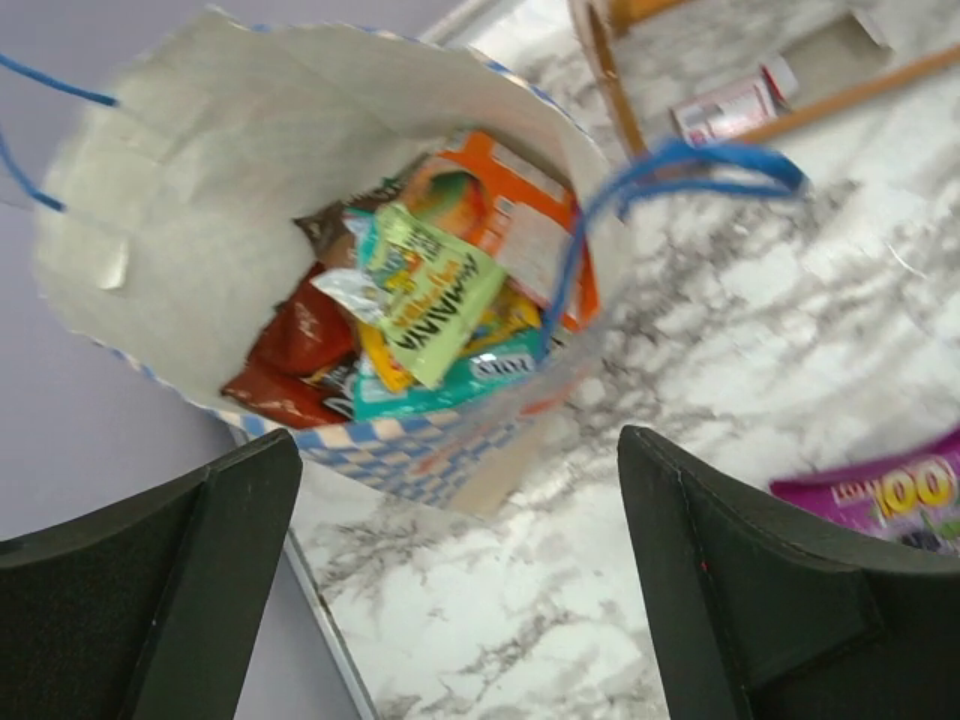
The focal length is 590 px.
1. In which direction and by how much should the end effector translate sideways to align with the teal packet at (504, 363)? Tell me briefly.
Roughly 22 millimetres right.
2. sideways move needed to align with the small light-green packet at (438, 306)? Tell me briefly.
20 millimetres left.
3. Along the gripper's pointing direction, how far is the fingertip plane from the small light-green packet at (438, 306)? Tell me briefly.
Approximately 181 millimetres.
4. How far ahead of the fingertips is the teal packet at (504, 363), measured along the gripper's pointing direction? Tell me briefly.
Looks like 178 millimetres.
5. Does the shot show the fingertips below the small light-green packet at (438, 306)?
Yes.
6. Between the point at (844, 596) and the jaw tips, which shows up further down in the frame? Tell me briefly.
The point at (844, 596) is further down in the frame.
